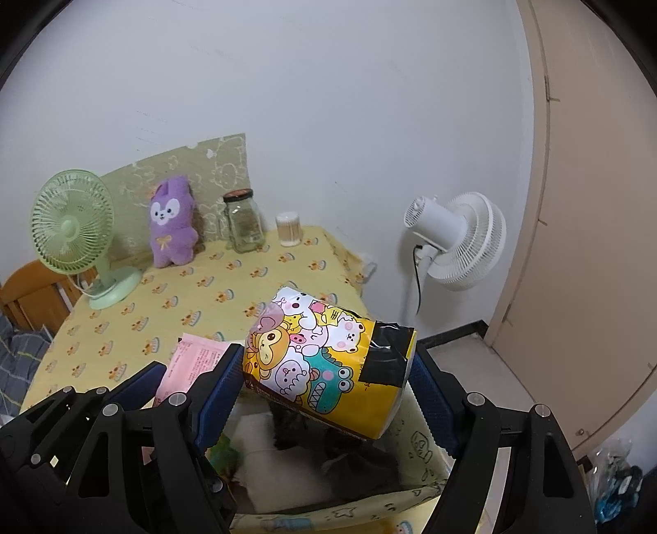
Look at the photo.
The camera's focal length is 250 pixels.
- the spot at (450, 304) distance to camera: 1.042 metres
- the spot at (224, 132) distance to camera: 0.516 metres
- the spot at (392, 390) distance to camera: 0.089 metres
- the spot at (511, 216) distance to camera: 0.841 metres
